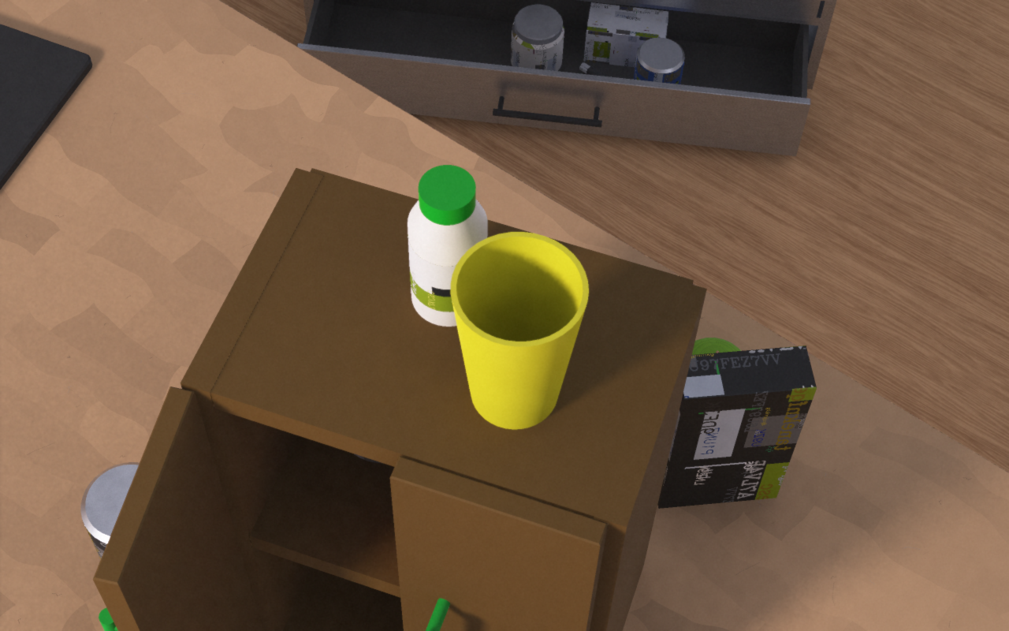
| estimated depth of the bottle at (441, 238) | 0.829 meters |
| less depth (the box at (737, 426) vs the cup at (517, 308)) | The cup |
| camera proximity point (167, 264) vs point (865, 268) | Point (167, 264) |
